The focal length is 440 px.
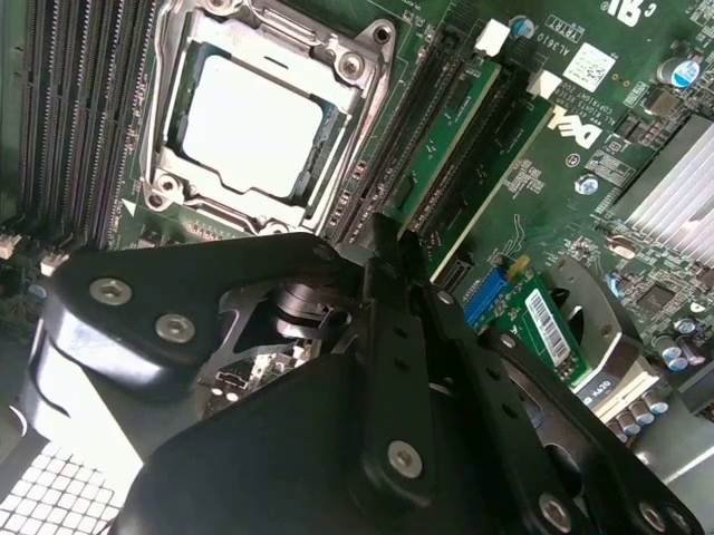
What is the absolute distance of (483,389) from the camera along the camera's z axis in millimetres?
89

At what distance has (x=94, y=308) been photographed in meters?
0.070

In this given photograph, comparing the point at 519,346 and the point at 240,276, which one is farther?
the point at 519,346

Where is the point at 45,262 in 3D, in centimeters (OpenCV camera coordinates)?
(-12.8, -0.1, 18.0)

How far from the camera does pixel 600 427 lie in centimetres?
10.2

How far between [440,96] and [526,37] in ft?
0.103

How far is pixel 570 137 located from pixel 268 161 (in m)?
0.110

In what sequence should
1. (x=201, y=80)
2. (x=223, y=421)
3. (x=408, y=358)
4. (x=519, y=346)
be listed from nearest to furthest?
(x=223, y=421) → (x=408, y=358) → (x=519, y=346) → (x=201, y=80)

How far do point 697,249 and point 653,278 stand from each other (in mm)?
24

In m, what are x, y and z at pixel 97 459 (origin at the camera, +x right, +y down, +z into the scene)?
(-0.043, 0.033, 0.074)

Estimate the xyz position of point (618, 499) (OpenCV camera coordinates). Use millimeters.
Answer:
(50, 44, 82)

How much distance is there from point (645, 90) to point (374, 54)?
9.3 centimetres

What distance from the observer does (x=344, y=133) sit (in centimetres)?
15.9

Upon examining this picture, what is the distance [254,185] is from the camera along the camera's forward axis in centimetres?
16.9

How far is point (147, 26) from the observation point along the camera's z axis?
0.146m

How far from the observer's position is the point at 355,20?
14.3cm

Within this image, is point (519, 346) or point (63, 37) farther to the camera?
point (63, 37)

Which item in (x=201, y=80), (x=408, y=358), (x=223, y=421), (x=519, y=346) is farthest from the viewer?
(x=201, y=80)

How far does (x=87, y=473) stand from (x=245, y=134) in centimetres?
16.9

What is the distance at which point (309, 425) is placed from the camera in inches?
2.83

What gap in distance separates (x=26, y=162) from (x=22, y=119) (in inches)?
0.70

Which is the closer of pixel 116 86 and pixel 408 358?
pixel 408 358

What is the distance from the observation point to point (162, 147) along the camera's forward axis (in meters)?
0.163
